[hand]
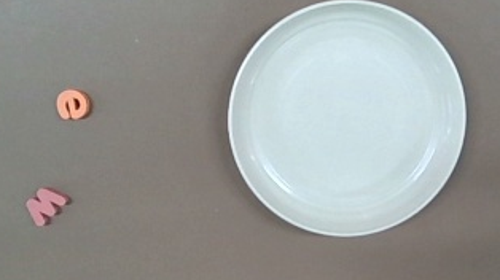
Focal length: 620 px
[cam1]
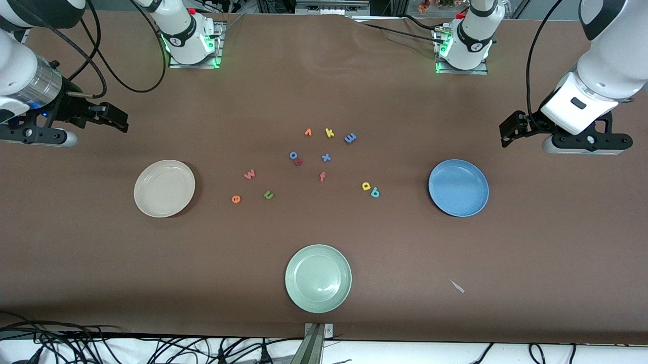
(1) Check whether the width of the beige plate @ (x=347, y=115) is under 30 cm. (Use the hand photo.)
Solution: yes
